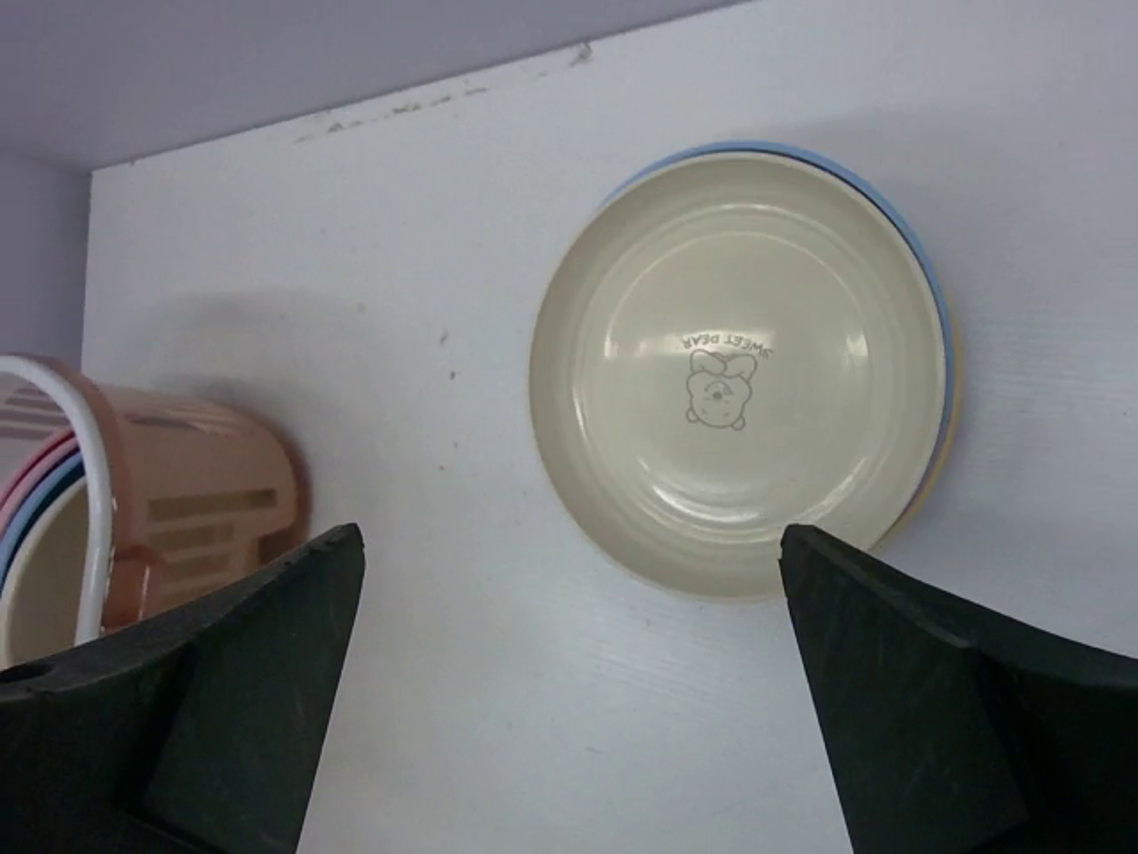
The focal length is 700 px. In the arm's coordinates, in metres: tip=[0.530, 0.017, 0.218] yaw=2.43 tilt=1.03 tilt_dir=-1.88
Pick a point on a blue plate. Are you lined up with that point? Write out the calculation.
Blue plate: at (68, 470)
Spot straight below the gripper: (796, 507)
Gap right in the picture ≈ -0.393 m
Gap up in the picture ≈ 0.020 m
Picture right, in the arm's axes = (cos(yaw), sin(yaw)) = (cos(2.43), sin(2.43)) = (-0.757, 0.653)
Picture up, in the arm's axes = (-sin(yaw), cos(yaw)) = (-0.653, -0.757)
Move = gap right × picture right + gap up × picture up = -0.393 × (-0.757, 0.653) + 0.020 × (-0.653, -0.757) = (0.284, -0.272) m
Target = tip + move = (0.530, 0.017) + (0.284, -0.272) = (0.814, -0.255) m
Length of the move = √(0.284² + (-0.272)²) = 0.393 m
Lined up (within 0.02 m)? 0.393 ≥ 0.02, so no
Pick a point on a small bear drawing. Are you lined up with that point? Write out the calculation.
Small bear drawing: at (717, 383)
Spot straight below the gripper: (796, 507)
Gap right in the picture ≈ -0.033 m
Gap up in the picture ≈ 0.056 m
Picture right, in the arm's axes = (cos(yaw), sin(yaw)) = (cos(2.43), sin(2.43)) = (-0.757, 0.653)
Picture up, in the arm's axes = (-sin(yaw), cos(yaw)) = (-0.653, -0.757)
Move = gap right × picture right + gap up × picture up = -0.033 × (-0.757, 0.653) + 0.056 × (-0.653, -0.757) = (-0.012, -0.064) m
Target = tip + move = (0.530, 0.017) + (-0.012, -0.064) = (0.518, -0.047) m
Length of the move = √((-0.012)² + (-0.064)²) = 0.065 m
Lined up (within 0.02 m)? 0.065 ≥ 0.02, so no
